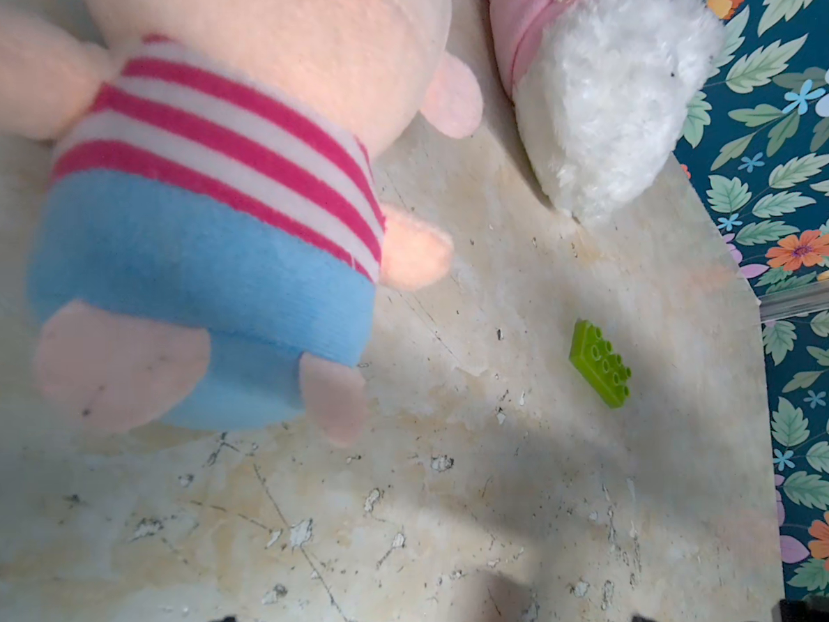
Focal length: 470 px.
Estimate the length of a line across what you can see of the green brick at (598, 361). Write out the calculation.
Actual span: about 6.5 cm
Edges: (574, 332), (627, 398)
Span in pixels = sqrt((627 - 574)^2 + (398 - 332)^2) = 85 px
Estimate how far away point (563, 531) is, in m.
0.290
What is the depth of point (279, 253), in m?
0.109
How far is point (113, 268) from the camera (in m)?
0.096
